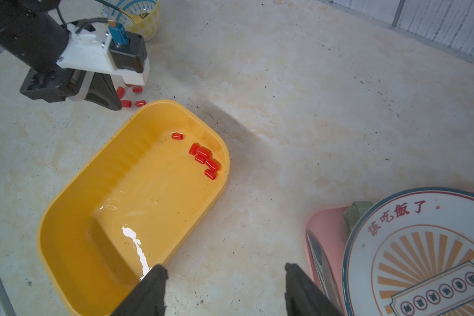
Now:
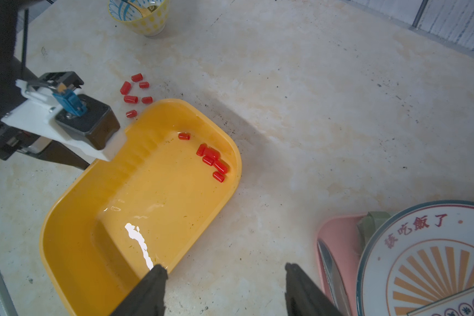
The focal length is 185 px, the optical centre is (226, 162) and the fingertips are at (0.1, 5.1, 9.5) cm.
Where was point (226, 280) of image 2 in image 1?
[220, 274]
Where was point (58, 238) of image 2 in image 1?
[55, 238]
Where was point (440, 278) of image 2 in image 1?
[421, 261]
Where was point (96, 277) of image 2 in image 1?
[92, 274]
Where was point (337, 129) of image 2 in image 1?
[323, 125]
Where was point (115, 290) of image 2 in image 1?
[111, 285]
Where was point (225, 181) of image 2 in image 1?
[216, 178]
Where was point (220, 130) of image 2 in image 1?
[210, 129]
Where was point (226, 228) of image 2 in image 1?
[218, 223]
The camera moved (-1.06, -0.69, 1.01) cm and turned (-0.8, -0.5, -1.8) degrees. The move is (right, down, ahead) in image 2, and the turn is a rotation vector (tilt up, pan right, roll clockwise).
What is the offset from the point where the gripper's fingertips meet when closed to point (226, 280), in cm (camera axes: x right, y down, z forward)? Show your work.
In image 1: (220, 274)
Lens distortion: small
With the camera's turn undone = (220, 274) rotated by (0.8, 0.5, 1.8) degrees = (218, 270)
Parallax in y = 270 - 280 = -10 px
Pixels from centre = 270 - 162 = 108 px
Depth = (focal length * move down - pixels from centre * move ahead) / parallax = (185 * (-0.69) - 108 * 1.01) / (-10) = (-127.65 - 109.08) / (-10) = -236.73 / (-10) = 23.7 cm
Right of the camera ≈ 0.0 cm
Down from the camera ≈ 14.1 cm
Offset = (right, down, depth) - fingertips = (0.0, 14.1, 23.7) - (0.1, 5.1, 9.5) = (-0.1, 9.0, 14.2) cm
Would the fingertips close on that exact spot? no
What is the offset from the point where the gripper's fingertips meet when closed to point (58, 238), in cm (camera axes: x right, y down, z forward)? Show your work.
In image 1: (55, 238)
Lens distortion: small
With the camera's turn undone = (55, 238) rotated by (0.8, 0.5, 1.8) degrees = (57, 229)
Parallax in y = 229 - 238 = -9 px, too small to triangulate
Depth by eye ≈ 23.8 cm
Right of the camera ≈ -21.7 cm
Down from the camera ≈ 9.1 cm
Offset = (right, down, depth) - fingertips = (-21.7, 9.1, 23.8) - (0.1, 5.1, 9.5) = (-21.8, 4.0, 14.3) cm
Would the fingertips close on that exact spot? no
